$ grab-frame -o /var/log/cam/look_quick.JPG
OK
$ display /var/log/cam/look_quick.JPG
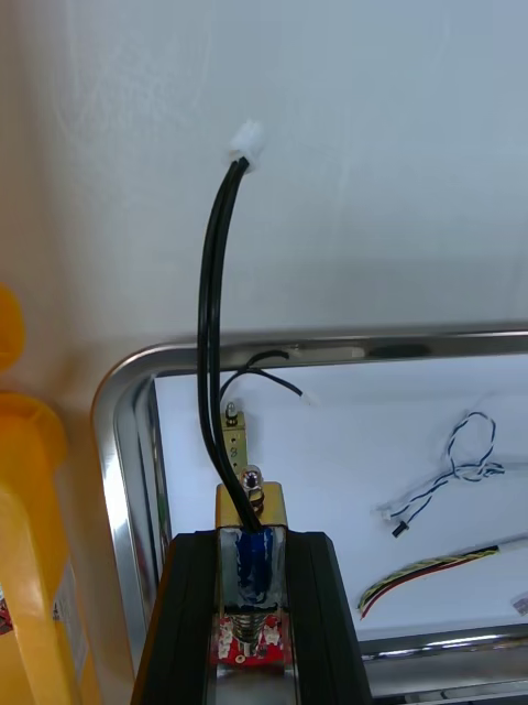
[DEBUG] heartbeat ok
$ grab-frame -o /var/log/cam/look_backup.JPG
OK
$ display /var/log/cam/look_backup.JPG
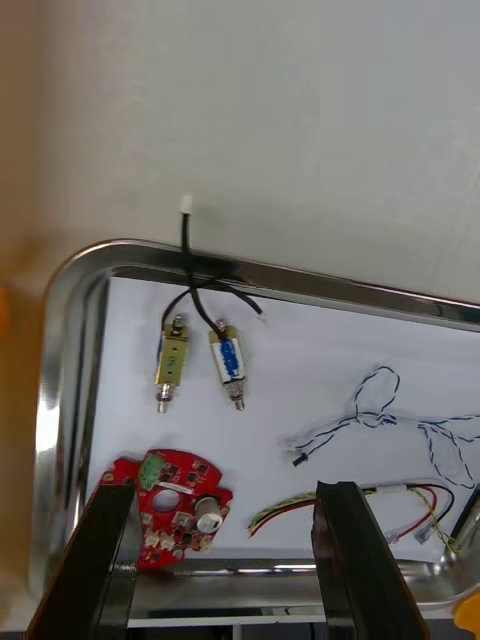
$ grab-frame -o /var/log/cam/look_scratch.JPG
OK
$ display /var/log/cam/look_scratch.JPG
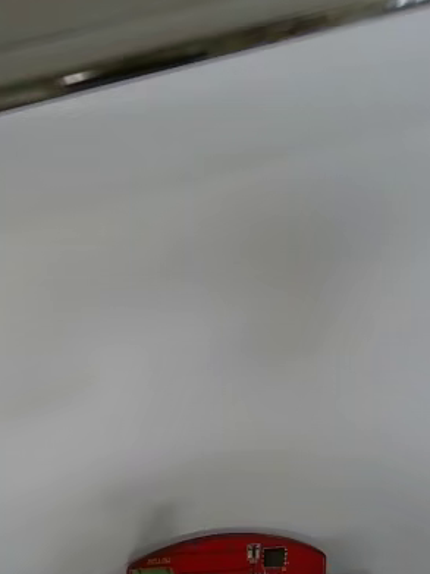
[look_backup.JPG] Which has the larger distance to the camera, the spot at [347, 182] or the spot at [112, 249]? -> spot at [347, 182]
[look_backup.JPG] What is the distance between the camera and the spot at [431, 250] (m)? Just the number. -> 0.232
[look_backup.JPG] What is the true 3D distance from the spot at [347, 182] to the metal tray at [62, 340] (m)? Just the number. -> 0.165
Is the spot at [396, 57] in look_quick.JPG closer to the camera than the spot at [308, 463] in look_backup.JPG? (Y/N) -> Y
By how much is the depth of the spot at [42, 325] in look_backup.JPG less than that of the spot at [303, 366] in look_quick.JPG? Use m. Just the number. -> 0.036
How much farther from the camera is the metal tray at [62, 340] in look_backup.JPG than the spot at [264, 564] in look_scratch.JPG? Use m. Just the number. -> 0.036
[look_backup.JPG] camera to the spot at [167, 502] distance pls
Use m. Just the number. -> 0.261
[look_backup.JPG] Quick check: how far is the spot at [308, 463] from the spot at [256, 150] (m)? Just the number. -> 0.208
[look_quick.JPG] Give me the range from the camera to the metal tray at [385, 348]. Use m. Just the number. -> 0.195
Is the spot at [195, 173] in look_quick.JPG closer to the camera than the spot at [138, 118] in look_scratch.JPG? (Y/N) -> N
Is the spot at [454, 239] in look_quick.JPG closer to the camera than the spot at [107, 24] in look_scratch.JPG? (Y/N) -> N
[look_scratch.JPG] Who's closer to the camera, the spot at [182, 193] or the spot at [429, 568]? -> spot at [182, 193]
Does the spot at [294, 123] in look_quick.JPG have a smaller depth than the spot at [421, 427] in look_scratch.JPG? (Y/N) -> N
